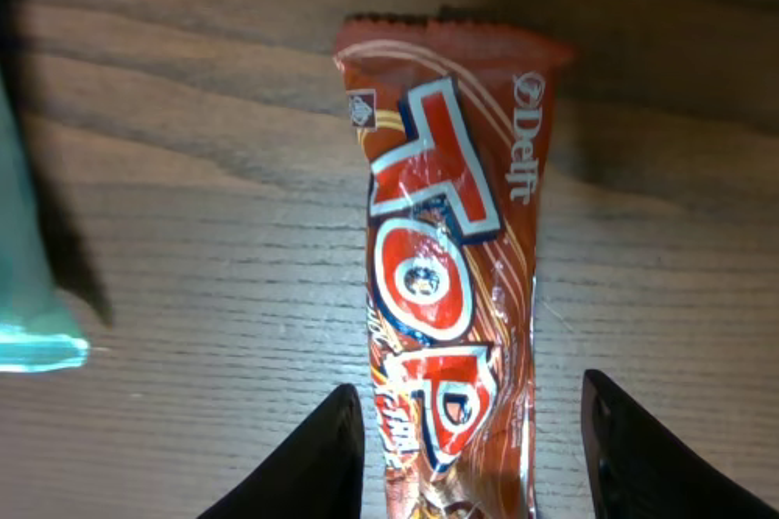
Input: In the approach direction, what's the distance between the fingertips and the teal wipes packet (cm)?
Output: Approximately 3.2 centimeters
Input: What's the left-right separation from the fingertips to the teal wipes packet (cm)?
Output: 11.0 centimeters left
